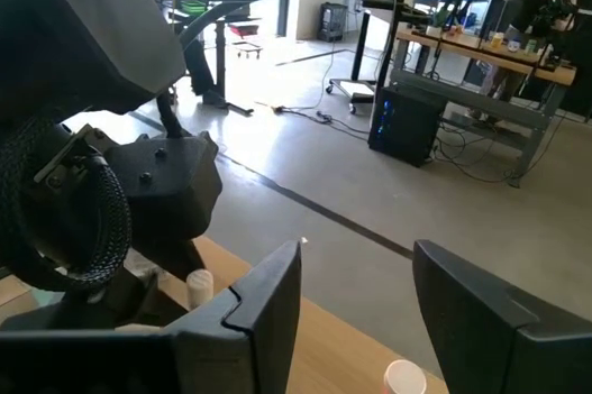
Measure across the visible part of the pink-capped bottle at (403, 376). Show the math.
True size ≈ 2.8 cm
Edge pixels: (383, 376), (425, 376)
Size in the image = 425 - 383 = 42 px
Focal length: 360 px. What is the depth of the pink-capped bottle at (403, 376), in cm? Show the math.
Depth = focal length × true size / size in the image = 360 × 2.8 / 42 = 24.0 cm
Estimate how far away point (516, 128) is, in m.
3.114
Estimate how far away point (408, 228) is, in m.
2.104
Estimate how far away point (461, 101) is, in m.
2.730
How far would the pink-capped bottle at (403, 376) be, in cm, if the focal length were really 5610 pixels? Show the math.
Depth = focal length × true size / size in the image = 5610 × 2.8 / 42 = 374.0 cm
